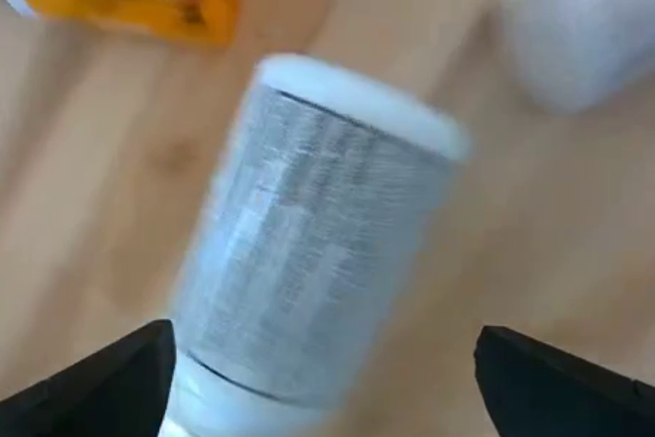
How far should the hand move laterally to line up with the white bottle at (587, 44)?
9.1 centimeters right
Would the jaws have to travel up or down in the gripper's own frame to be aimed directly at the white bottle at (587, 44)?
up
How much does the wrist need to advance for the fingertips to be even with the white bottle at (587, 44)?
approximately 7.1 centimeters
